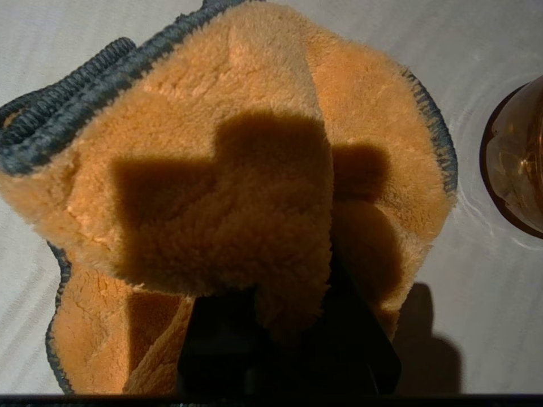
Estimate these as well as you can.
**Work out how far the amber bottle at pixel (542, 153) is from the camera's viewpoint.
(a) 0.130 meters (b) 0.202 meters**
a

**Camera distance of pixel (457, 65)?
(a) 0.041 meters (b) 0.080 meters (c) 0.159 meters (d) 0.021 meters**
c

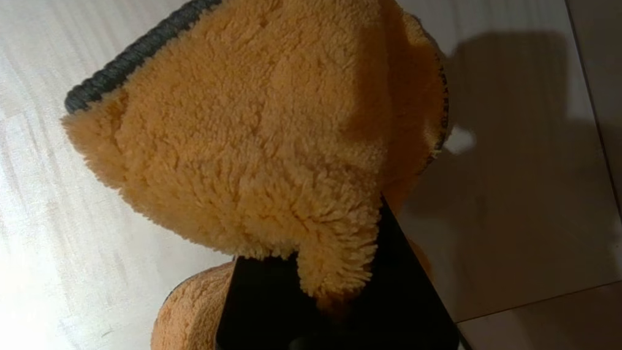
**Work out how far pixel (576, 0) is from the camera's viewpoint.
(a) 0.192 meters (b) 0.317 meters (c) 0.116 meters (d) 0.070 meters**
a

**Camera distance of pixel (493, 92)?
(a) 0.318 meters (b) 0.222 meters**
b

